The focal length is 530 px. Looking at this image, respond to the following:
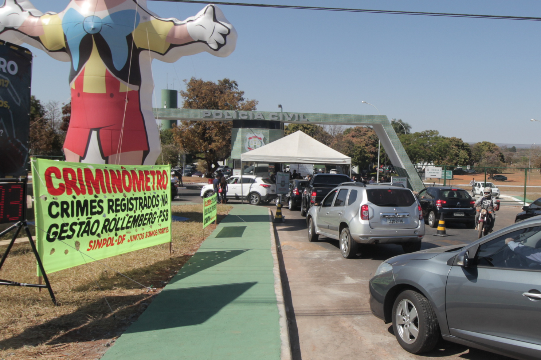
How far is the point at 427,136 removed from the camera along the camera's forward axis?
73.8 meters

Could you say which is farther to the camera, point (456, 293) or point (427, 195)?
point (427, 195)

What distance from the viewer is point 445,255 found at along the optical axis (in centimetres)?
520

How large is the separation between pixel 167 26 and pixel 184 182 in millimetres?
45990

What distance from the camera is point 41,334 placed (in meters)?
6.07

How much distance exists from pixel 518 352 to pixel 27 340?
15.8ft

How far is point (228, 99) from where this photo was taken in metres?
53.5

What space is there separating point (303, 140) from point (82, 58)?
9966 millimetres

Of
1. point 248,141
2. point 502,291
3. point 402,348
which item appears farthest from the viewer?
point 248,141

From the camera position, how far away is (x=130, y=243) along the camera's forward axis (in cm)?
822

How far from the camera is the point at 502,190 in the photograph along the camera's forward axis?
4370cm

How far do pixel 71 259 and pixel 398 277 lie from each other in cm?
402

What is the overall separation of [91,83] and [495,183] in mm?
49375

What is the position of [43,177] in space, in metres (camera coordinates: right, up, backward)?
(-2.58, 0.03, -6.68)

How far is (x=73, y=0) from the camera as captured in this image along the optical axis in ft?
42.6

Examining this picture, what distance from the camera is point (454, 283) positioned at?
15.7ft

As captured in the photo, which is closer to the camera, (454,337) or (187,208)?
(454,337)

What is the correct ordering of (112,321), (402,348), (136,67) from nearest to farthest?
(402,348) → (112,321) → (136,67)

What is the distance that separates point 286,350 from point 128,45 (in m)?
9.76

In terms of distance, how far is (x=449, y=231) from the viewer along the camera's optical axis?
53.5 feet

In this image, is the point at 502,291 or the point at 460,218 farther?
the point at 460,218

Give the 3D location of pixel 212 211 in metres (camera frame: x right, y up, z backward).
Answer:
(-1.48, -0.86, -14.80)

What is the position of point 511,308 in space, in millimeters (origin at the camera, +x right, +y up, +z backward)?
(2066, -1104, -4234)
